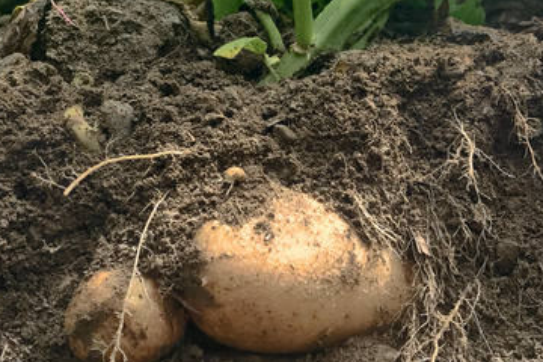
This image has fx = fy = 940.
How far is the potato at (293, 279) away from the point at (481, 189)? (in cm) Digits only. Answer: 10.8
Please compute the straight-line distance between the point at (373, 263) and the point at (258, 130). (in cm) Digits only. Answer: 8.3
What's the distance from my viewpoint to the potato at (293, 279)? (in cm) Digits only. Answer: 41.7
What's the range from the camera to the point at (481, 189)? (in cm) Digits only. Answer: 45.9
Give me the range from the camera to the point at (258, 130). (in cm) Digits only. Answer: 45.8
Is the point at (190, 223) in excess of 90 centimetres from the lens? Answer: no
